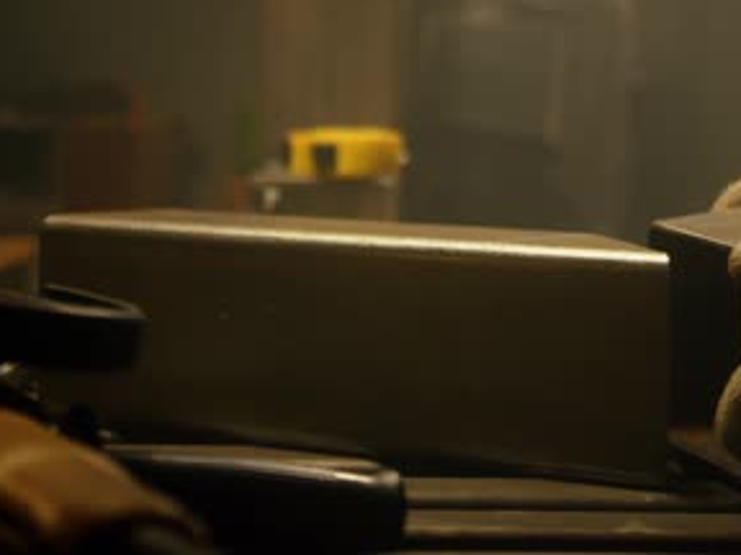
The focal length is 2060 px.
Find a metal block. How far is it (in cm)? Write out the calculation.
Pixel: (379, 340)
Opposite edges: (45, 278), (667, 371)
Size in pixels = √((667 − 45)² + (371 − 278)²) = 629 px
Physical size ≈ 31.3 cm
Depth = focal length × physical size ÷ size in pixels = 2060 × 31.3 ÷ 629 = 102.5 cm
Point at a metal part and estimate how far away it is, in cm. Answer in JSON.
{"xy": [724, 296], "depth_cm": 110.7}
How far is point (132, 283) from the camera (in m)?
1.047
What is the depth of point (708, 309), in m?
1.115
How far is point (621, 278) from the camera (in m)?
1.007
